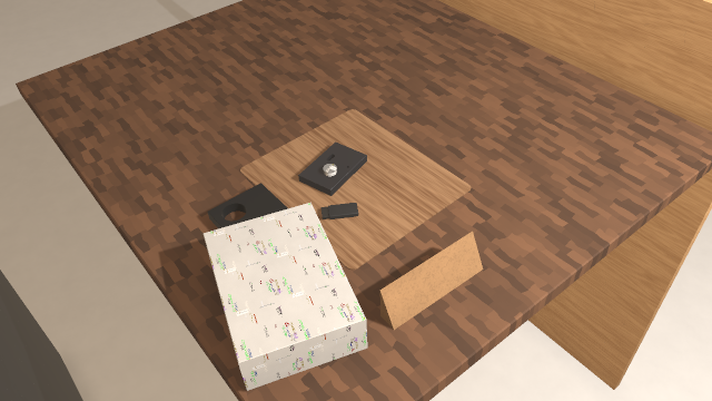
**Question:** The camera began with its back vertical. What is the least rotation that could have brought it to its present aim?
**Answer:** 44 degrees

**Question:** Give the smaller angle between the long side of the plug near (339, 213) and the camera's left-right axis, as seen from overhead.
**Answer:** 7 degrees

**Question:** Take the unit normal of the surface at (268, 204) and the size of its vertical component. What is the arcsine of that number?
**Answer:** 90 degrees

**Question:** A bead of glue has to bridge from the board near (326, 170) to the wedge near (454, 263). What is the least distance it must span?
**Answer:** 21 cm

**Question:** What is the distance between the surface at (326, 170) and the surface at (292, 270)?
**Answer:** 23 cm

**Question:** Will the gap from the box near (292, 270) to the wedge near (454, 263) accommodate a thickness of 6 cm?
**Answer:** no

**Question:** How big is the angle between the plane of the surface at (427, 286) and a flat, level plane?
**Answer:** 63 degrees

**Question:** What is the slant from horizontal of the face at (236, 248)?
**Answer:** 0 degrees

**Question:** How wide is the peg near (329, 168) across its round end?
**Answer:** 2 cm

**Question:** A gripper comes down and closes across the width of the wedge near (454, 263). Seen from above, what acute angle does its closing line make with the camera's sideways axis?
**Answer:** 55 degrees

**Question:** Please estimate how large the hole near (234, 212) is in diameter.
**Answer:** 4 cm

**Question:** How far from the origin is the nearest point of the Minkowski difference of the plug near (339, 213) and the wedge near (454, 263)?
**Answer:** 15 cm

